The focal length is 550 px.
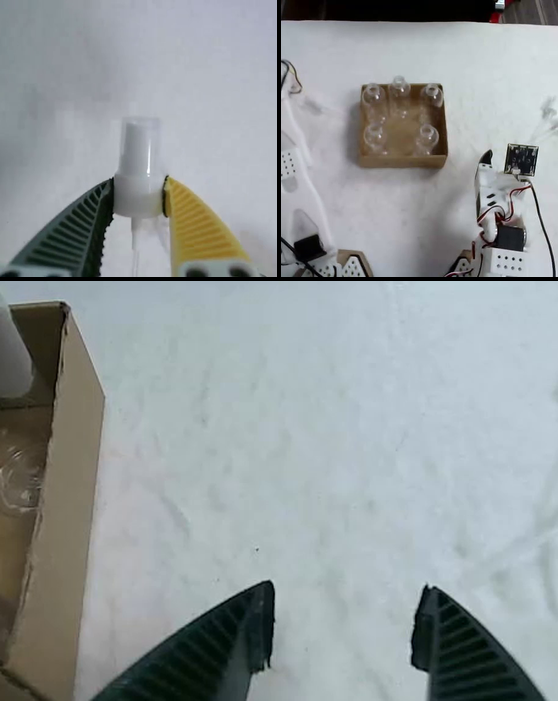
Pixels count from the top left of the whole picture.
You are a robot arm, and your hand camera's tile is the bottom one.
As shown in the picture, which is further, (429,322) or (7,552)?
(429,322)

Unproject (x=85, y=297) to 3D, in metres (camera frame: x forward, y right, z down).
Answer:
(0.356, -0.119, -0.119)

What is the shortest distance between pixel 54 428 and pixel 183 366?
10.9cm

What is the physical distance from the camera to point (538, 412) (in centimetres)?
27.1

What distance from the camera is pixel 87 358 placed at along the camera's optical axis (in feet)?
0.881

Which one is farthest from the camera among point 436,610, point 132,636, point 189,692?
point 132,636

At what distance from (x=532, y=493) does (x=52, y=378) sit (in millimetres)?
229

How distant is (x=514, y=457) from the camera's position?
0.836ft

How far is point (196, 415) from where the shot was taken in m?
0.285

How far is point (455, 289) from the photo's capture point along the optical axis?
1.106 ft

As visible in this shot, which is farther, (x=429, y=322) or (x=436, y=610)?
(x=429, y=322)

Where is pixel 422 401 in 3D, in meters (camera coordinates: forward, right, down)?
(0.281, 0.073, -0.046)

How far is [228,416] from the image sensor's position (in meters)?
0.284

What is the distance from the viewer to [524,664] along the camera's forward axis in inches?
7.76

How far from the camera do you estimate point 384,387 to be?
289mm

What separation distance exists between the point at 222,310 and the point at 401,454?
0.150 m

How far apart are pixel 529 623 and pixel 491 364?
14.9 centimetres
